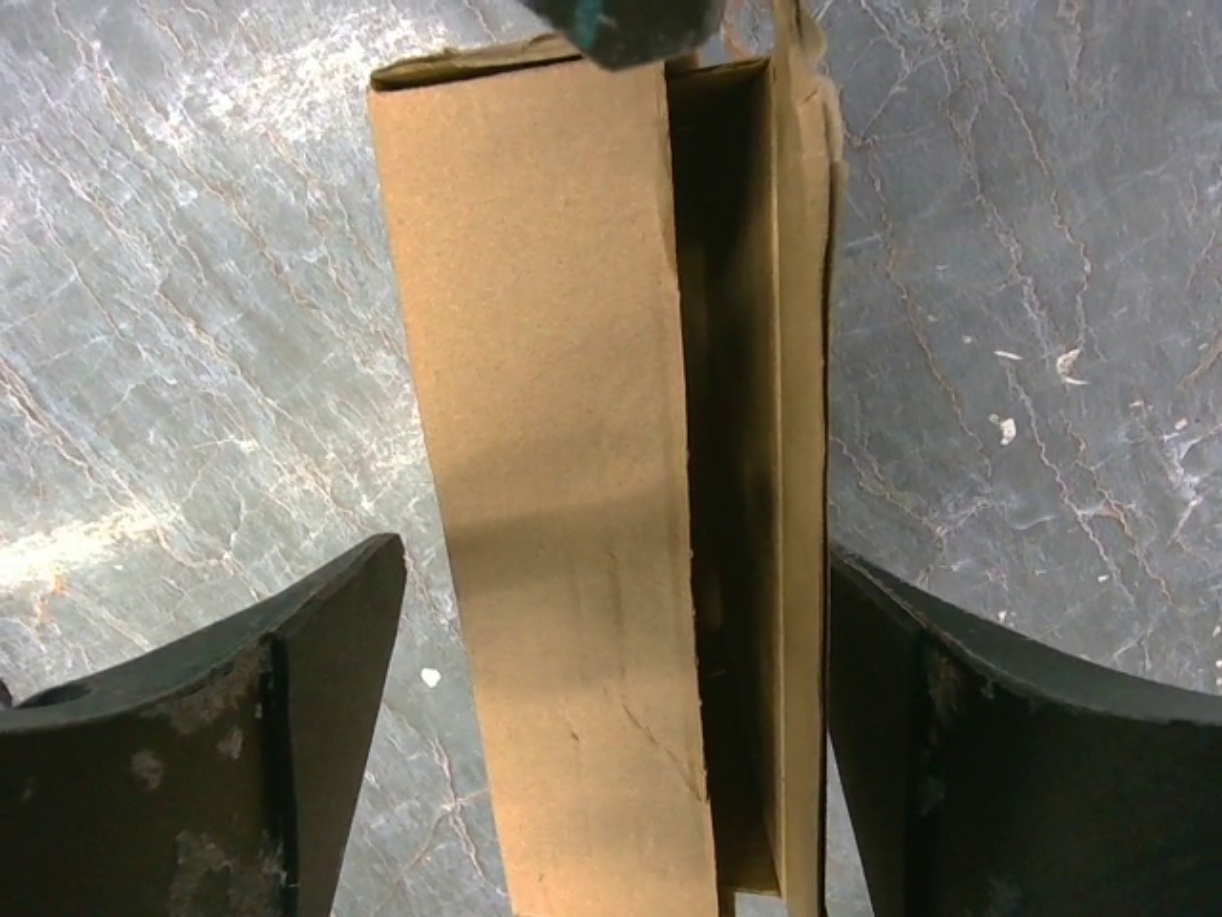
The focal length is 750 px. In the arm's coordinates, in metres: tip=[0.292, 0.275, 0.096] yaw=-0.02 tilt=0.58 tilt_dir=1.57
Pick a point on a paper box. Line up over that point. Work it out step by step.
Paper box: pixel (545, 478)
Spot straight below the gripper: (596, 551)
Error right in the picture: about -0.008 m
Error up in the picture: about 0.020 m
Picture right, in the arm's axes = (cos(yaw), sin(yaw)) = (cos(-0.02), sin(-0.02)) = (1.000, -0.020)
Picture up, in the arm's axes = (-sin(yaw), cos(yaw)) = (0.020, 1.000)
Move = error right * picture right + error up * picture up = -0.008 * (1.000, -0.020) + 0.020 * (0.020, 1.000) = (-0.008, 0.020) m
Target = tip + move = (0.292, 0.275) + (-0.008, 0.020) = (0.284, 0.295) m
Distance to move = sqrt((-0.008)^2 + 0.020^2) = 0.022 m
Lined up already (within 0.02 m)? 0.022 >= 0.02, so no
